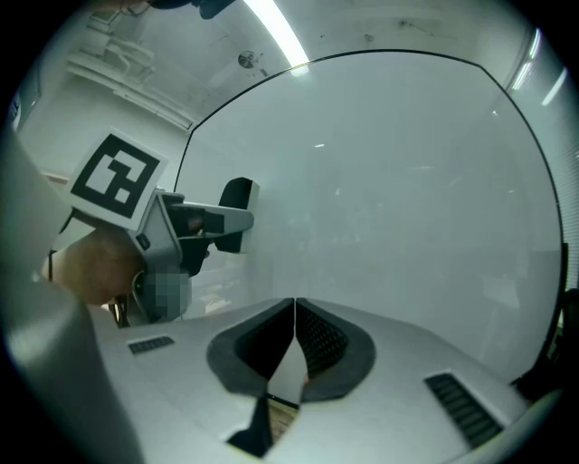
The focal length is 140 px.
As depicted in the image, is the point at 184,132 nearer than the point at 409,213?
No

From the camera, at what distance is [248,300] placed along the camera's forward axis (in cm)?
22.0

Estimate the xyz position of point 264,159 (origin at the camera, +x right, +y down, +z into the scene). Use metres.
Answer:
(-0.053, -0.137, 0.241)

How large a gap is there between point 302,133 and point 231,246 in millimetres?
223

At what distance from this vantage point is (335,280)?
0.167 m

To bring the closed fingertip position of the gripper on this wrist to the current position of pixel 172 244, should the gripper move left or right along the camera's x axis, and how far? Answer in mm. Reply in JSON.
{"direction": "left", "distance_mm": 86}

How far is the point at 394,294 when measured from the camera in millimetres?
134

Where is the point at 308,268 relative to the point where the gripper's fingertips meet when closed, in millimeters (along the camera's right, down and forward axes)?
(29, -1, 77)

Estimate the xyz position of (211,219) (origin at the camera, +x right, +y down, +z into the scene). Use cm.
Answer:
(-8.4, -1.2, 13.0)

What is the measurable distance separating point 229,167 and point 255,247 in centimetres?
20.5

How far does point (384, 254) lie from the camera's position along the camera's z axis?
0.146m

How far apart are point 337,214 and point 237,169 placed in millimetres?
231

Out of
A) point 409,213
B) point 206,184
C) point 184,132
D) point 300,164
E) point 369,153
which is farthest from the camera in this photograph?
point 184,132

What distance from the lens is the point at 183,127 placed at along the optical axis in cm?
130.6

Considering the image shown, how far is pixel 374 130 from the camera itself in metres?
0.162

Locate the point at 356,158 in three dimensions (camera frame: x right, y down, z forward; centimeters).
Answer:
(9.2, -10.4, 17.1)

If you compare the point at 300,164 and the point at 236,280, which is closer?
the point at 300,164

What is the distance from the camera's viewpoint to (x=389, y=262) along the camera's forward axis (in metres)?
0.142

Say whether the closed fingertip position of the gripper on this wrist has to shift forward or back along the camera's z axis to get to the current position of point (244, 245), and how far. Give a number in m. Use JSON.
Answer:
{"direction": "forward", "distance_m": 0.073}

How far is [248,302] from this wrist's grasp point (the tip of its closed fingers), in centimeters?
15.3

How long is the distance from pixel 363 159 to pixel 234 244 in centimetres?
21.4

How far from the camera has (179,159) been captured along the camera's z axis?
61.75 inches

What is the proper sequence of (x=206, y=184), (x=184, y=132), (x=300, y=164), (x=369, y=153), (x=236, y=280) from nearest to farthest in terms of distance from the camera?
1. (x=369, y=153)
2. (x=300, y=164)
3. (x=236, y=280)
4. (x=206, y=184)
5. (x=184, y=132)

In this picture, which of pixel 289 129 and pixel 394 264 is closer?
pixel 394 264

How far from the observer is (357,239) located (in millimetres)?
161

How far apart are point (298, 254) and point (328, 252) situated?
4.2 centimetres

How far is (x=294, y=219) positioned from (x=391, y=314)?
182 millimetres
